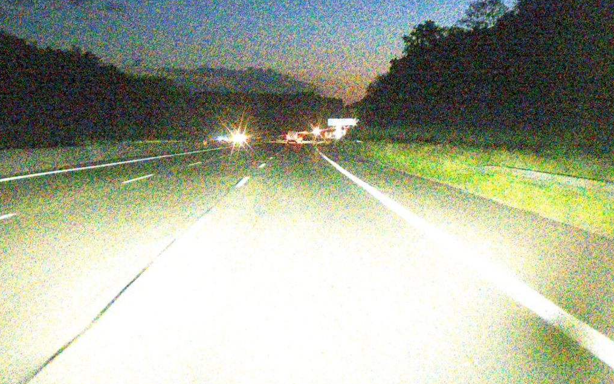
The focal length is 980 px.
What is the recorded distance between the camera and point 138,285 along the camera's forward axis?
9.83 meters

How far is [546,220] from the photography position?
18.8 meters

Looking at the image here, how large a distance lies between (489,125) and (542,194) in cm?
2778

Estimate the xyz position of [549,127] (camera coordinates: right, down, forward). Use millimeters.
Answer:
(9153, -2313, 36657)

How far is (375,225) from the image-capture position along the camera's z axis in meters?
17.1

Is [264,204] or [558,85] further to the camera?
[558,85]

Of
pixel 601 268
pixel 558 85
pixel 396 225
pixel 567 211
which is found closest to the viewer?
pixel 601 268

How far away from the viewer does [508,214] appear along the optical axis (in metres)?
19.7

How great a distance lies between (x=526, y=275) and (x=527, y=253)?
2156 millimetres

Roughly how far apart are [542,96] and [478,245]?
24.0 m

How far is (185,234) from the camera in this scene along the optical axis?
589 inches

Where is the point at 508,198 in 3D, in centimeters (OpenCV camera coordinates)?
(489, 15, 2372)

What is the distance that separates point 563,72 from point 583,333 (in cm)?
2924

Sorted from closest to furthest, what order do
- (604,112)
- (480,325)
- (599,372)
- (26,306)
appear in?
(599,372) < (480,325) < (26,306) < (604,112)

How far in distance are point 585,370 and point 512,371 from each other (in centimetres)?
50

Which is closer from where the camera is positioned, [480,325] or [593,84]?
[480,325]

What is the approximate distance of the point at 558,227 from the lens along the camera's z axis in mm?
17298

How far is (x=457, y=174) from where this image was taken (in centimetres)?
3191

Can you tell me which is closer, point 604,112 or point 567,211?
point 567,211

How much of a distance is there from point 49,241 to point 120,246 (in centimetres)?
113

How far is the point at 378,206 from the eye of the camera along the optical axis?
71.5 ft

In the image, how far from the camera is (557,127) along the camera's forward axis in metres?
36.0

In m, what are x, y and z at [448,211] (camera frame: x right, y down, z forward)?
(2.99, 0.38, 20.73)
